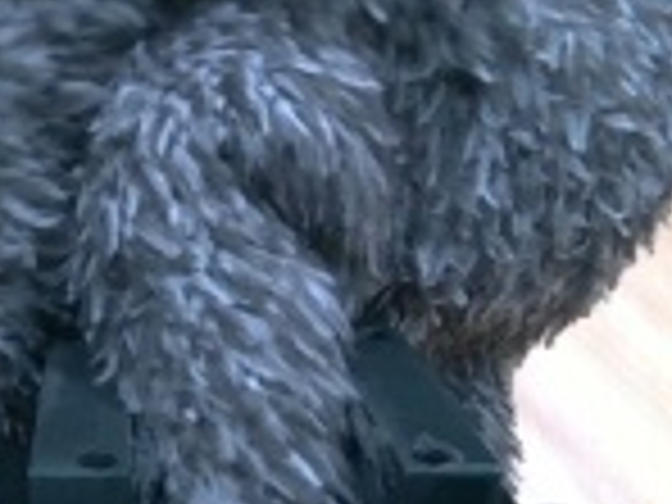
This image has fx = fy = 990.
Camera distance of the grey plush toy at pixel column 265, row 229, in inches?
3.4 in

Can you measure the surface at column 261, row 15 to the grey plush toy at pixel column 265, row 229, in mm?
21 mm

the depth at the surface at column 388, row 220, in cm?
9.2 cm

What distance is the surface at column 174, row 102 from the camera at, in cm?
8.7 cm

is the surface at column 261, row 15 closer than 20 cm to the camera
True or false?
true

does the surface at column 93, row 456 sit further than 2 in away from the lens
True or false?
true

